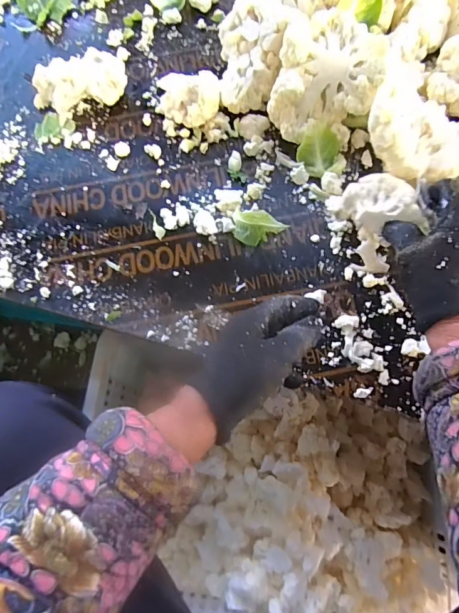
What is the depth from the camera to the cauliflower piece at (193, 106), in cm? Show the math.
Edge pixels: (158, 113), (223, 113)
Real size parallel to the image plane: about 8.2 cm
Size in pixels = 223 - 158 = 65 px
Focal length: about 410 px
Distance from the camera = focal length * real size / size in pixels = 410 * 8.2 / 65 = 51.7 cm
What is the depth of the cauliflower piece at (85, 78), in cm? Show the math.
Edge pixels: (33, 99), (127, 76)
Real size parallel to the image plane: about 12.7 cm
Size in pixels = sqrt((127 - 33)^2 + (99 - 76)^2) = 97 px
Distance from the camera = focal length * real size / size in pixels = 410 * 12.7 / 97 = 53.7 cm
